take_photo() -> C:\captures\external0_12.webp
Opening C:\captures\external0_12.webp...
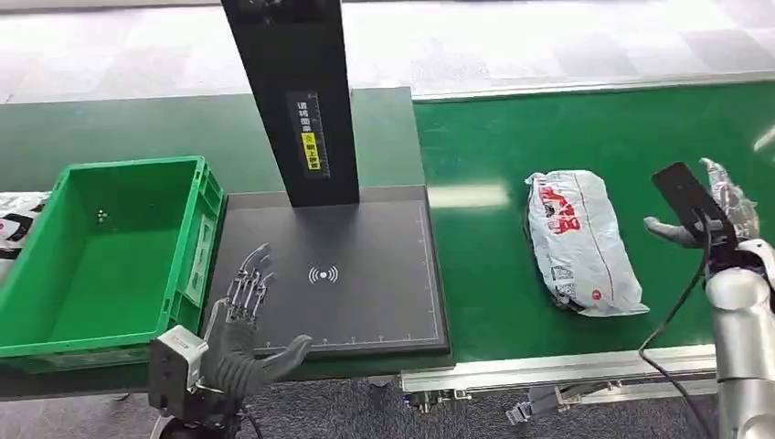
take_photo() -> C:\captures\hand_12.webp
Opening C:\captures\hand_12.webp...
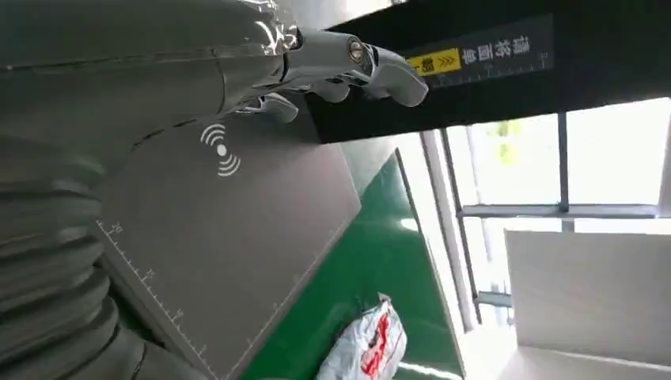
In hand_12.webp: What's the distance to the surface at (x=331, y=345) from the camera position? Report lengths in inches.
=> 21.2
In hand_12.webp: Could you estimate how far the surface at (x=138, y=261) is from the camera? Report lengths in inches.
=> 11.0
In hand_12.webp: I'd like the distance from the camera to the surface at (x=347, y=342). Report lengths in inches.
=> 21.5
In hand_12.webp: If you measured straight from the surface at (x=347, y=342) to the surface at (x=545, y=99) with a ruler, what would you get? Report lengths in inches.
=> 17.3
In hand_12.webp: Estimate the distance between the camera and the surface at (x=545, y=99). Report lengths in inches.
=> 13.1
